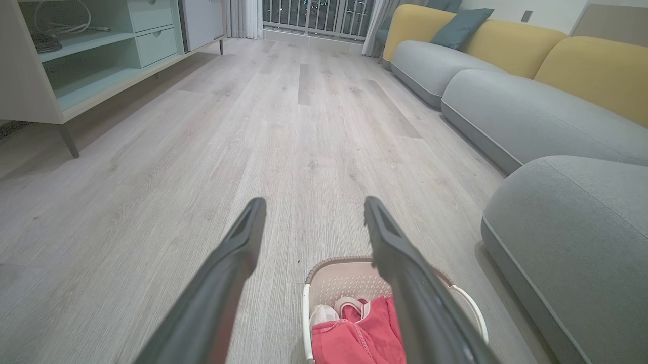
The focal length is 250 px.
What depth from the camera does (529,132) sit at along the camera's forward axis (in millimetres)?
1047

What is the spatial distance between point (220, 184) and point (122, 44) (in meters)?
0.886

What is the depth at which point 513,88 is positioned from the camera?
1236 mm

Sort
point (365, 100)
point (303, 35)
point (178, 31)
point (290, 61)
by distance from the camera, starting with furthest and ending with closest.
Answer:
point (303, 35) → point (290, 61) → point (365, 100) → point (178, 31)

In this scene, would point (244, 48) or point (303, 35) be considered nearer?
point (244, 48)

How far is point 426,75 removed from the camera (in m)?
1.972

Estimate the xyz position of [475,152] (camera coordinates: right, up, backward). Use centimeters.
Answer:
(87.7, 12.0, -137.9)

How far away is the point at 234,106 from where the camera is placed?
4.720ft

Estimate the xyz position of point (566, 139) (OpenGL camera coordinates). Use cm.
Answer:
(93.2, 12.8, -89.0)

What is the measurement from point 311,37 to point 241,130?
302.7cm

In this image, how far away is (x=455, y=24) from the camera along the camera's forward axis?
246.2cm

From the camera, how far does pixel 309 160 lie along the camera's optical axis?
1.078 m

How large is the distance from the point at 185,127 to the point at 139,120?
0.227m

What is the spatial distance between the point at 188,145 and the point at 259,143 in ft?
0.986

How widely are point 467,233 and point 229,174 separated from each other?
34.61 inches

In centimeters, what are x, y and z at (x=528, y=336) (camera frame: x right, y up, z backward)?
(50.1, -39.7, -56.0)

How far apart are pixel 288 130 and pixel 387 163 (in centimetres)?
53.0

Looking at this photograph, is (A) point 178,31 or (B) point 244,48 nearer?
(A) point 178,31

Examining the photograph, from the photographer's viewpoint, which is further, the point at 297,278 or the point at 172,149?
the point at 172,149

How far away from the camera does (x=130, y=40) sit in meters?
1.096

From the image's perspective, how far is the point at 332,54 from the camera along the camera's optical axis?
333.9cm

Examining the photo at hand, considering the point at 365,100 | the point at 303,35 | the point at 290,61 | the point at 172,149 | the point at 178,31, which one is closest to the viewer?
the point at 172,149

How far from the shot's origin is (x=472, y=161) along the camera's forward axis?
1.280 meters
